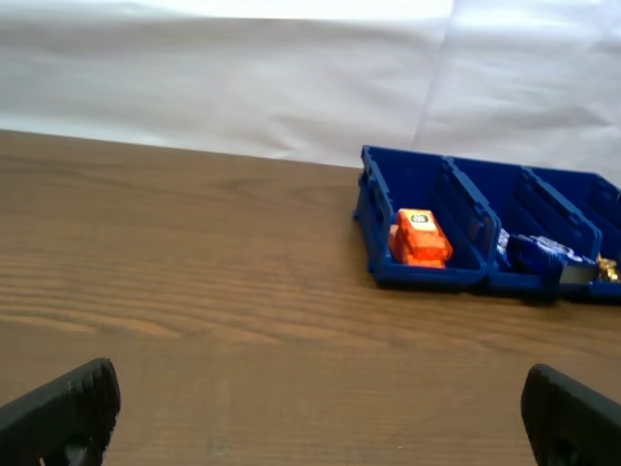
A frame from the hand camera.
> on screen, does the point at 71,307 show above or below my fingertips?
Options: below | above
above
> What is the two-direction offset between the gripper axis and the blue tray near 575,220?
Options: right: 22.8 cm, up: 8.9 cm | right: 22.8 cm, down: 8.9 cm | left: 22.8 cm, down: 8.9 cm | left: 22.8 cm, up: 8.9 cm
right: 22.8 cm, down: 8.9 cm
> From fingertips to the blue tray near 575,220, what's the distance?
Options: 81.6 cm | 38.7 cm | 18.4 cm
38.7 cm
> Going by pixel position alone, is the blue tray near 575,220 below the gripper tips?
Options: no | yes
no
